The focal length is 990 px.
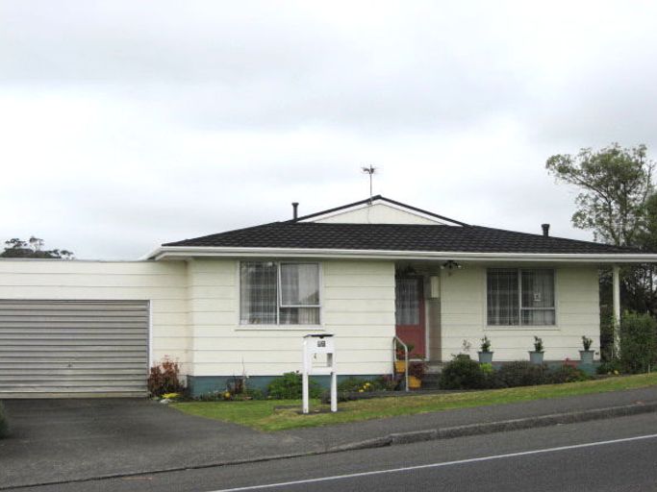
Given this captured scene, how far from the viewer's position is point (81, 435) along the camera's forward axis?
14.3 meters

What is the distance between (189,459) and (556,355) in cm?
1273

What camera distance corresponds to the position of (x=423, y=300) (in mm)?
23059

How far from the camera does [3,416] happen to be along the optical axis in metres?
13.9

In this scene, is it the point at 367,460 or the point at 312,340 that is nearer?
the point at 367,460

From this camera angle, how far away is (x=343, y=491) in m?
9.37

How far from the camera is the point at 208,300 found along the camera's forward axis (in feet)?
67.0

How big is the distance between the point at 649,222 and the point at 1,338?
909 inches

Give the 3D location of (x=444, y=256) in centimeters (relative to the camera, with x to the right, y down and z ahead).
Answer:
(251, 22, 2138)

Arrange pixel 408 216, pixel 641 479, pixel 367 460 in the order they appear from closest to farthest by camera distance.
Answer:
pixel 641 479 < pixel 367 460 < pixel 408 216

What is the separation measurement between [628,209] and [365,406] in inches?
986

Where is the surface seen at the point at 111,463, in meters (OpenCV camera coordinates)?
(-2.58, 2.58, 11.78)

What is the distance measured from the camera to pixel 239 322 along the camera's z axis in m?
20.6

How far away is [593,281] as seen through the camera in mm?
23194

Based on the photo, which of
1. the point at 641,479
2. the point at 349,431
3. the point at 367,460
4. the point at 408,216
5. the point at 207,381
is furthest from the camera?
the point at 408,216

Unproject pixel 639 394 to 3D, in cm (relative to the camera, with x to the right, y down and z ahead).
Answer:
(492, 235, 1567)

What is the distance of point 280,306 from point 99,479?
32.2ft

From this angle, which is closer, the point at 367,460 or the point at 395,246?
the point at 367,460

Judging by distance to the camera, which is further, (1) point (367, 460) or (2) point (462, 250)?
(2) point (462, 250)

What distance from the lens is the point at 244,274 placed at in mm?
20767

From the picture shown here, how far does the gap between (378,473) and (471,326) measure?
12.5 metres

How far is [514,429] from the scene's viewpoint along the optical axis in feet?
44.8

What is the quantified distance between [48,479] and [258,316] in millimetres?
9896
